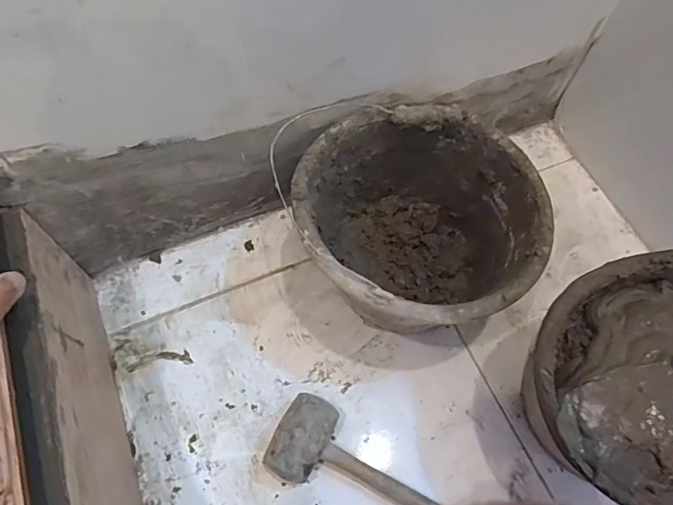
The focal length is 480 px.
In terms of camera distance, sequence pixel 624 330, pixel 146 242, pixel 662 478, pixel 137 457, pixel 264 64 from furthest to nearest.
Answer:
pixel 146 242 > pixel 137 457 > pixel 264 64 > pixel 624 330 > pixel 662 478

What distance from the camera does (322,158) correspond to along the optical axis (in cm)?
56.8

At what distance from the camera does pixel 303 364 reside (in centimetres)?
63.8

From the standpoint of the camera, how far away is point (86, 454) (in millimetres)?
462

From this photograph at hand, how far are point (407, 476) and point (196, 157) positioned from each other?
18.22 inches

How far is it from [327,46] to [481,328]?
419mm

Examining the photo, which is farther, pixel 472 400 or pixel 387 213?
pixel 387 213

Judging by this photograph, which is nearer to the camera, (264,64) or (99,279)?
(264,64)

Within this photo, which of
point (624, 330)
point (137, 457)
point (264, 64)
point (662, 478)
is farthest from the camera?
point (137, 457)

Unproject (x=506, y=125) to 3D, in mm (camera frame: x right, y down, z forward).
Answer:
(284, -212, 786)

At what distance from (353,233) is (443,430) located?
11.56 inches

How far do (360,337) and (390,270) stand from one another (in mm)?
107

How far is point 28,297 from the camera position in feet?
1.559

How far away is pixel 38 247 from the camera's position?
0.530 metres

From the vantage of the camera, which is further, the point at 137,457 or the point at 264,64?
the point at 137,457

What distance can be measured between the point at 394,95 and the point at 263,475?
1.641 feet

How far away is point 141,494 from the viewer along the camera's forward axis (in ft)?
1.870

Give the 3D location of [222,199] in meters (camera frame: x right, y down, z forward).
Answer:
(-0.156, -0.073, 0.669)

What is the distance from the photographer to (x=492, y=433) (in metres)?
0.605

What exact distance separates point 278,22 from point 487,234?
37.1 centimetres

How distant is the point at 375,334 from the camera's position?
25.83 inches

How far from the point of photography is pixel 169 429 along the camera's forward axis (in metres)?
0.604

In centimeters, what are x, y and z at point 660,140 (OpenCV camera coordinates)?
(55.7, -19.2, 79.8)
